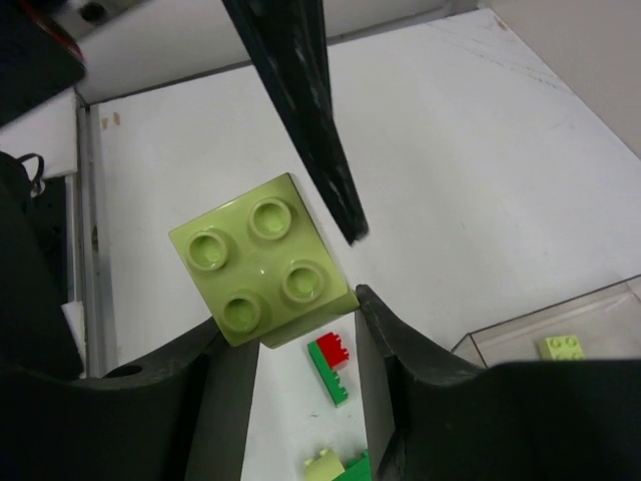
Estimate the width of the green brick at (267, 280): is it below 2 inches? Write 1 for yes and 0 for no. 1
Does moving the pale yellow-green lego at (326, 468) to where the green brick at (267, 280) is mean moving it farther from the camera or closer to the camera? closer
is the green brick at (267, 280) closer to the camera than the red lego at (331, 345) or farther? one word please closer
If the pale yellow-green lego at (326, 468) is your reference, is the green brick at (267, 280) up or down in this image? up
